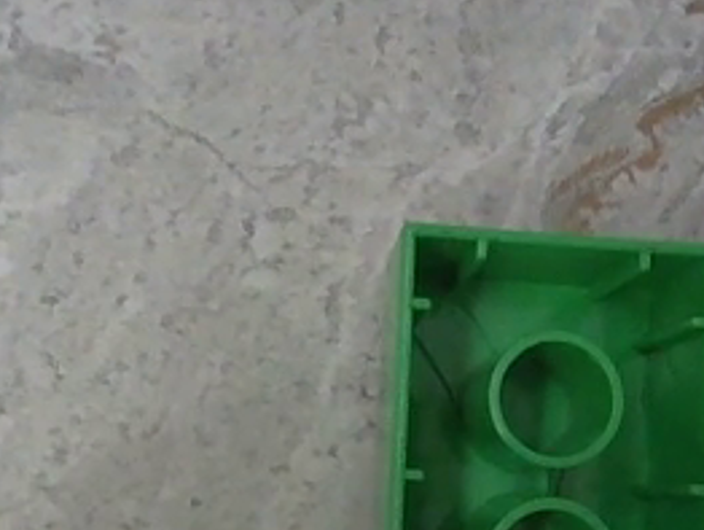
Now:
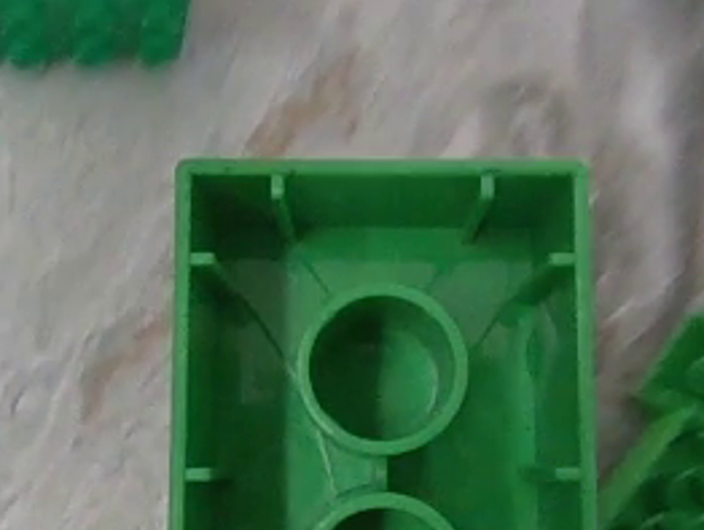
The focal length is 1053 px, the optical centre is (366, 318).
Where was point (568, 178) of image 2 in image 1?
moved
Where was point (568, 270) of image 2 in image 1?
moved
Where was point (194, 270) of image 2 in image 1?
moved
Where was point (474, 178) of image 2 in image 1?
moved
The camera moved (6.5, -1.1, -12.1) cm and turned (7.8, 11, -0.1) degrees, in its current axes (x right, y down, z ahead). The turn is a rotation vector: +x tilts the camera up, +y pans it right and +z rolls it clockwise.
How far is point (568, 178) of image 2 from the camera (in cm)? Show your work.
Same point in image 1: it moved, so can't triangulate
Depth: about 7.9 cm
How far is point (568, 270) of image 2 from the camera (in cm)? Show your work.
Same point in image 1: it moved, so can't triangulate
Depth: about 7.8 cm
